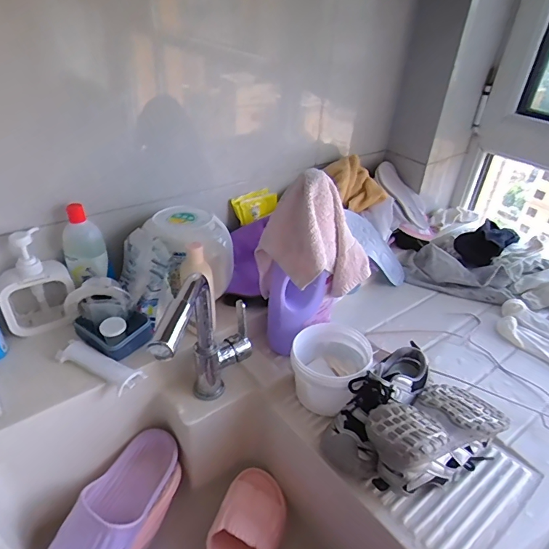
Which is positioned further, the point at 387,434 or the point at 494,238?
the point at 494,238

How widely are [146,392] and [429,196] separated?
1.06m

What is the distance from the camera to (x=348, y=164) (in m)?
0.96

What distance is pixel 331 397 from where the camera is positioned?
622 millimetres

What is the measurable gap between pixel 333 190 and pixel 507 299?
0.53 m

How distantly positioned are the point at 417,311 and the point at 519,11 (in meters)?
0.71

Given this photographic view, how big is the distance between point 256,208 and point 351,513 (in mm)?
618

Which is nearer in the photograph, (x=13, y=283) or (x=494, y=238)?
(x=13, y=283)

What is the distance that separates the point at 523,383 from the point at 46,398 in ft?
2.75

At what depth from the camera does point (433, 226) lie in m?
1.13

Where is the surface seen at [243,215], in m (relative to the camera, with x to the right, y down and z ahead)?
(-0.067, -0.128, 0.895)

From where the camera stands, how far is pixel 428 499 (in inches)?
22.10

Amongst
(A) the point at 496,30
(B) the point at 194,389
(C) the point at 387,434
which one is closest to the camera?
(C) the point at 387,434

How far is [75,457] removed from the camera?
2.223 ft

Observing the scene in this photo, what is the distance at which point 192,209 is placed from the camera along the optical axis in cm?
76.6

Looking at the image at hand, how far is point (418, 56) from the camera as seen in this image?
95.2cm

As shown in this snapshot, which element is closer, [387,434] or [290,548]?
[387,434]

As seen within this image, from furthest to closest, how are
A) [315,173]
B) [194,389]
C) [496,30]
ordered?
1. [496,30]
2. [194,389]
3. [315,173]

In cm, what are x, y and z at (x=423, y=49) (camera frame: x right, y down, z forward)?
(33.6, -50.8, 93.5)

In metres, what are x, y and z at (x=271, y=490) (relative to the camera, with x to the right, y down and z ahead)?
(-0.006, 0.369, 0.709)

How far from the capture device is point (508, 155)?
3.569ft

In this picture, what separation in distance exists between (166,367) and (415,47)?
87.3 centimetres

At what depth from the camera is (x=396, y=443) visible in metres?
0.51
